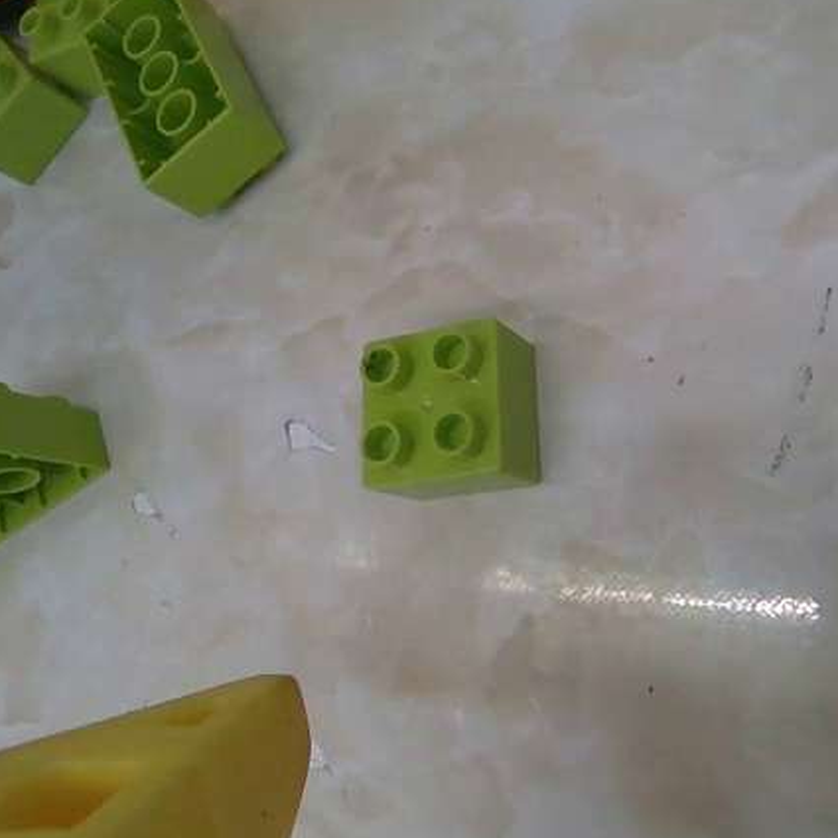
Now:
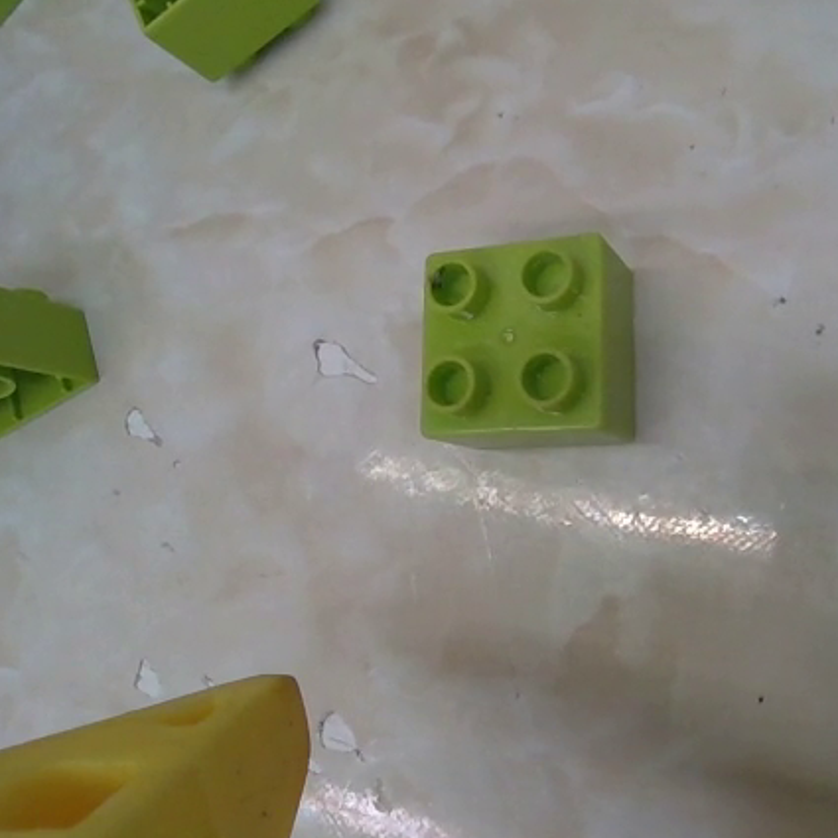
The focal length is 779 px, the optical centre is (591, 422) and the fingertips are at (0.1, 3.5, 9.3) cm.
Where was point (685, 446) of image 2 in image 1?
[580, 483]
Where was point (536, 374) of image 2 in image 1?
[448, 431]
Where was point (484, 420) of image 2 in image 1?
[408, 472]
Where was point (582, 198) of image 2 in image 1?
[493, 289]
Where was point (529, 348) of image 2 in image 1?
[440, 410]
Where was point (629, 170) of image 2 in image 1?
[528, 265]
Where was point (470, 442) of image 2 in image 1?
[409, 494]
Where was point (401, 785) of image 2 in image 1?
[363, 793]
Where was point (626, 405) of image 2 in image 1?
[530, 452]
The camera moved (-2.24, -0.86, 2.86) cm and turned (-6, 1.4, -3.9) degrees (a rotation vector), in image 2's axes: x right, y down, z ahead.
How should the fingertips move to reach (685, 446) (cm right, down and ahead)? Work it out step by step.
In image 1: (580, 483)
Lens distortion: small
With the camera's turn undone = (580, 483) rotated by (6, -1.4, 3.9) degrees = (560, 400)
Parallax in x = 560 - 685 = -125 px
Pixels from centre = 560 - 591 = -31 px
Depth = (focal length * move right - pixels from centre * move ahead) / parallax = (779 * (-2.24) - (-31) * 2.86) / (-125) = (-1744.96 - (-88.66)) / (-125) = -1656.3 / (-125) = 13.3 cm
Right of the camera = (x - centre x) * depth / focal length = (685 - 591) * 13.3 / 779 = 1.6 cm
Down from the camera = (y - centre y) * depth / focal length = (446 - 422) * 13.3 / 779 = 0.4 cm
Offset = (right, down, depth) - fingertips = (1.6, 0.4, 13.3) - (0.1, 3.5, 9.3) = (1.5, -3.1, 4.0) cm
If I closed now, would that point be between the fingertips? no
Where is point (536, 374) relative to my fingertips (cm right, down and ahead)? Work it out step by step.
In image 1: (448, 431)
Lens distortion: small
With the camera's turn undone = (448, 431) rotated by (6, -1.4, 3.9) degrees = (430, 339)
Parallax in x = 430 - 536 = -106 px
Pixels from centre = 430 - 591 = -161 px
Depth = (focal length * move right - pixels from centre * move ahead) / parallax = (779 * (-2.24) - (-161) * 2.86) / (-106) = (-1744.96 - (-460.46)) / (-106) = -1284.5 / (-106) = 12.1 cm
Right of the camera = (x - centre x) * depth / focal length = (536 - 591) * 12.1 / 779 = -0.9 cm
Down from the camera = (y - centre y) * depth / focal length = (374 - 422) * 12.1 / 779 = -0.7 cm
Offset = (right, down, depth) - fingertips = (-0.9, -0.7, 12.1) - (0.1, 3.5, 9.3) = (-1.0, -4.2, 2.8) cm
If I closed now, would that point be between the fingertips? no
